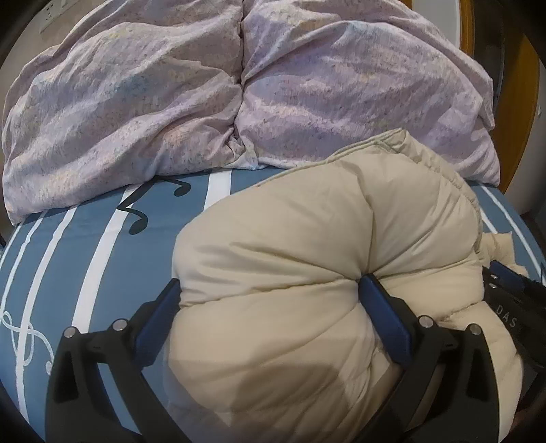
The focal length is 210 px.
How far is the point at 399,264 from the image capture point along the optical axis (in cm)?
10.0

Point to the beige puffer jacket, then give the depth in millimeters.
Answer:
(307,273), 87 millimeters

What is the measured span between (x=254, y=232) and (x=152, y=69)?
24.7cm

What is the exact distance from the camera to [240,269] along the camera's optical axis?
0.280 ft

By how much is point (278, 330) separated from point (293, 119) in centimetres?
23.1

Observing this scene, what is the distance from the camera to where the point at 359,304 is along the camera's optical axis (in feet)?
0.32

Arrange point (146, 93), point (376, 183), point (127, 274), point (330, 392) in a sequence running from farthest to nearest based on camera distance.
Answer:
point (146, 93), point (127, 274), point (376, 183), point (330, 392)

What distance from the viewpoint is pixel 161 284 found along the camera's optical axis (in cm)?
15.2

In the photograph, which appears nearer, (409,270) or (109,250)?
(409,270)

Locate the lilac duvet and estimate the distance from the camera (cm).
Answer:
(171, 102), 21.1 cm

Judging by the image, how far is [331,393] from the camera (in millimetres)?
64

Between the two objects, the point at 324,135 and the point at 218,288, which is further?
the point at 324,135

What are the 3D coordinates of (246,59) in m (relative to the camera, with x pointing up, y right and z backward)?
(0.226, -0.036, -0.224)

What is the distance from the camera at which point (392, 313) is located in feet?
0.24

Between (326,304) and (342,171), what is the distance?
0.06m

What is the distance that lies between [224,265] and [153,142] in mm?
214

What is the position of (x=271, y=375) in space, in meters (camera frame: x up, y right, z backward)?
(-0.057, 0.000, -0.063)

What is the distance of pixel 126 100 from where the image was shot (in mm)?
186

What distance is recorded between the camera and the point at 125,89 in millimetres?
174
